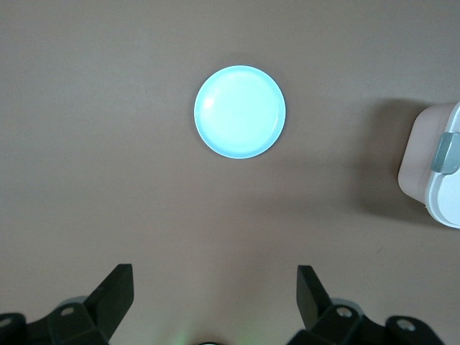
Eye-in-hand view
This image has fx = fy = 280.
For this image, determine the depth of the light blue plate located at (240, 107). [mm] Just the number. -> 578
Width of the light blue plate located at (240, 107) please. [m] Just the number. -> 0.185
